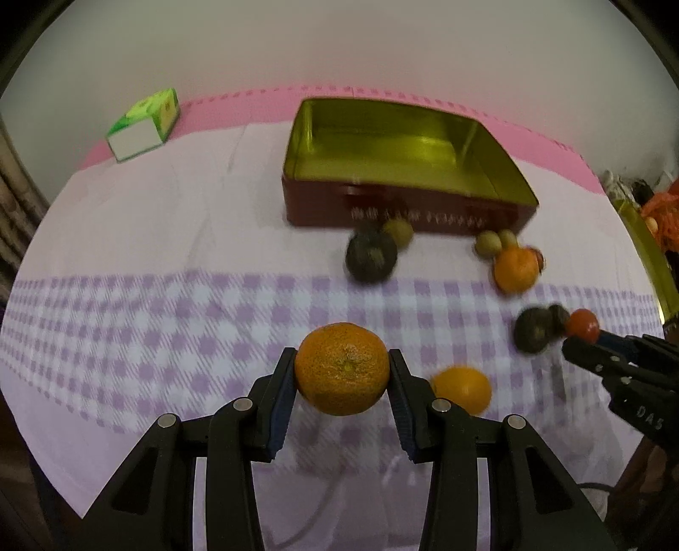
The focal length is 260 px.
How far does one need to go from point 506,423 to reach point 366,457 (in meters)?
0.100

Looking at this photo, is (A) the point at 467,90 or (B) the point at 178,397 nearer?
(B) the point at 178,397

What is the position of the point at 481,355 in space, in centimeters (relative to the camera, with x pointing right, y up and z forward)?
(10.5, -5.1, 16.8)

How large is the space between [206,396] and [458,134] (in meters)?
0.404

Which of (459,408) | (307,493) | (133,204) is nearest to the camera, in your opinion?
(459,408)

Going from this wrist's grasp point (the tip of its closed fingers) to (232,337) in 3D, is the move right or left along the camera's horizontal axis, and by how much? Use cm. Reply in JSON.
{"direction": "left", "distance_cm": 7.2}

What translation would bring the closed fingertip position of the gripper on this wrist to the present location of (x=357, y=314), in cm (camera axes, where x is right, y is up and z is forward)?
(1.3, 1.6, 4.8)

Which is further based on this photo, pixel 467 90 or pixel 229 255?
pixel 467 90

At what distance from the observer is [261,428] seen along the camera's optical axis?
69 mm

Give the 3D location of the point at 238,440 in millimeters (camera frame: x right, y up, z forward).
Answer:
(-28, -43, 61)

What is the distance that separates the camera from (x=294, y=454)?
13.2 centimetres

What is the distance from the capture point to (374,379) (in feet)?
0.320

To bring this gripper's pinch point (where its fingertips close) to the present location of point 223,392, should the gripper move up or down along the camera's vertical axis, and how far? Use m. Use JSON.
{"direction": "down", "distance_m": 0.033}

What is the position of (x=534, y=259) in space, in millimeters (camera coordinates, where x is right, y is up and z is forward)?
(162, 23, 171)

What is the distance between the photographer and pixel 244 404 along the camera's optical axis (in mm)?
76

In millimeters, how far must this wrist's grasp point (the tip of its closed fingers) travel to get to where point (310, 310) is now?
54

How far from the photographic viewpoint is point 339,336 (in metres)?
0.105

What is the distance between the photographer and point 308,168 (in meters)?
0.253

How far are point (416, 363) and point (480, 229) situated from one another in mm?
138

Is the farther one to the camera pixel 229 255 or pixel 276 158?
pixel 276 158

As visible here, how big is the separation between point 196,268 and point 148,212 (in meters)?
0.118

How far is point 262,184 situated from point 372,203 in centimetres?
12.1

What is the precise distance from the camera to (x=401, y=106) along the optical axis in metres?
0.259

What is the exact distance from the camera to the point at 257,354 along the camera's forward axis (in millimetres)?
161

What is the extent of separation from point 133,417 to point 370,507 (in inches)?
6.82

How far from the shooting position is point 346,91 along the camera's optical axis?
369mm

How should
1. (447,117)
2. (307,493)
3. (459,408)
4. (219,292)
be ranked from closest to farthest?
(459,408) < (307,493) < (219,292) < (447,117)
